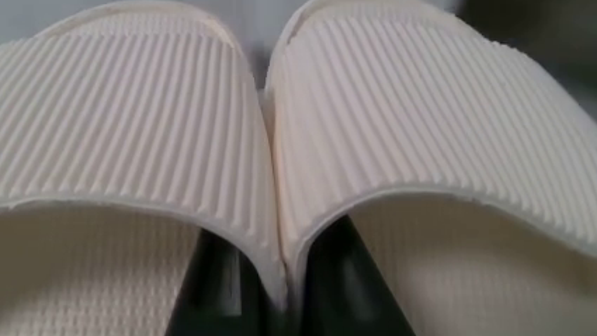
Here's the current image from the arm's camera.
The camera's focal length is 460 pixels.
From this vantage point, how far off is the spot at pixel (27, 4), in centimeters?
91.8 centimeters
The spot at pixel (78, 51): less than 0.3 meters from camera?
Yes
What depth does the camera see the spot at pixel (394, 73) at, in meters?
0.122 meters
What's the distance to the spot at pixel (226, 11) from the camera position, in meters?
0.905 meters
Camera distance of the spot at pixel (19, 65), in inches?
4.5 inches
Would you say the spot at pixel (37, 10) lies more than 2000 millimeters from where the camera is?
No
